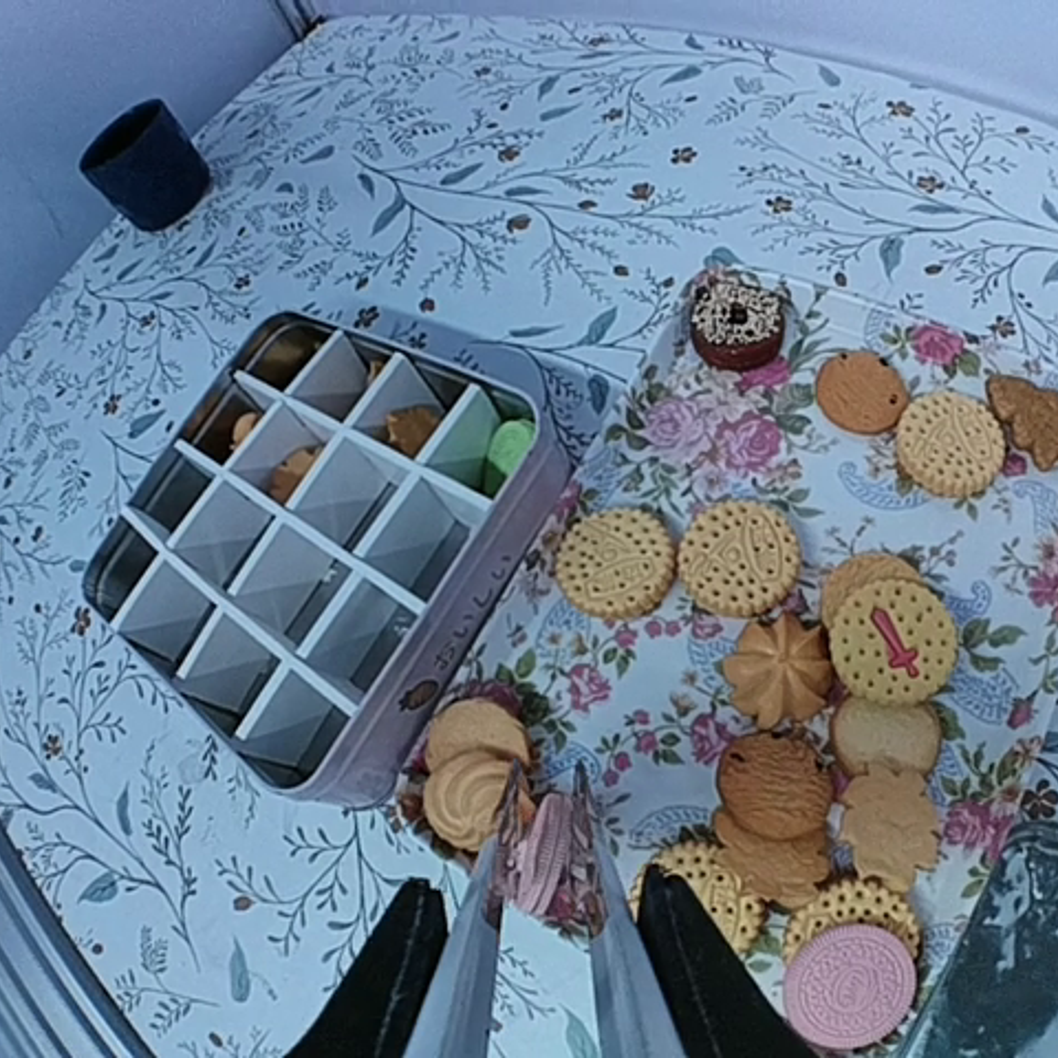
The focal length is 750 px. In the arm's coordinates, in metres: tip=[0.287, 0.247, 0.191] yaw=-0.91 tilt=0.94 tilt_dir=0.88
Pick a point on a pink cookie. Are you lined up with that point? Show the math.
Pink cookie: pixel (851, 981)
Where the gripper would land if lowered vertically: (684, 884)
Gap right in the picture ≈ 0.056 m
Gap up in the picture ≈ -0.040 m
Picture right, in the arm's axes = (cos(yaw), sin(yaw)) = (cos(-0.91), sin(-0.91)) = (0.614, -0.790)
Picture up, in the arm's axes = (-sin(yaw), cos(yaw)) = (0.790, 0.614)
Move = gap right × picture right + gap up × picture up = 0.056 × (0.614, -0.790) + (-0.040) × (0.790, 0.614) = (0.003, -0.069) m
New position = tip + move = (0.287, 0.247) + (0.003, -0.069) = (0.290, 0.178) m
Distance to move = √(0.003² + (-0.069)²) = 0.069 m
Lined up (within 0.02 m)? 0.069 ≥ 0.02, so no
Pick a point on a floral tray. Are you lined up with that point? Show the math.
Floral tray: pixel (631, 695)
Where the gripper would land if lowered vertically: (684, 884)
Gap right in the picture ≈ -0.016 m
Gap up in the picture ≈ 0.073 m
Picture right, in the arm's axes = (cos(yaw), sin(yaw)) = (cos(-0.91), sin(-0.91)) = (0.614, -0.790)
Picture up, in the arm's axes = (-sin(yaw), cos(yaw)) = (0.790, 0.614)
Move = gap right × picture right + gap up × picture up = -0.016 × (0.614, -0.790) + 0.073 × (0.790, 0.614) = (0.048, 0.057) m
New position = tip + move = (0.287, 0.247) + (0.048, 0.057) = (0.335, 0.304) m
Distance to move = √(0.048² + 0.057²) = 0.075 m
Lined up (within 0.02 m)? 0.075 ≥ 0.02, so no
